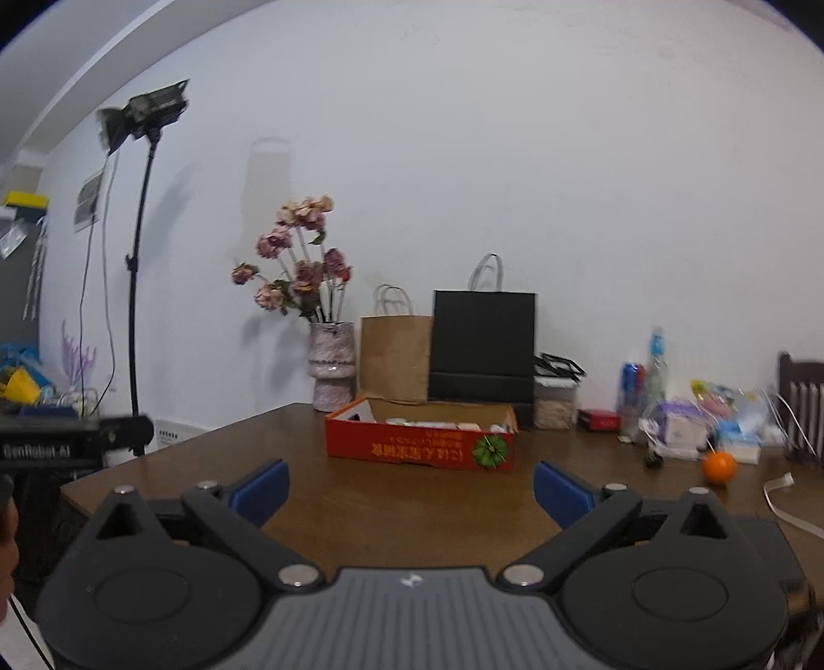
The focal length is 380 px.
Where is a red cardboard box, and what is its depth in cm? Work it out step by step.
Pixel: (359, 431)
Edges: (325, 428), (514, 439)
Size in the image = √((514 - 325)² + (439 - 428)²) = 189 px
Real size ≈ 32.4 cm
Distance from the camera = focal length · real size / size in the image = 380 · 32.4 / 189 = 65.1 cm
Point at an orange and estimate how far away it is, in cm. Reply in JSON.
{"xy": [719, 466], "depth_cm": 46.8}
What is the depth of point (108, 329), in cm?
143.7
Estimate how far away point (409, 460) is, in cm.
63.8
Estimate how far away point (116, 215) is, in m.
1.38
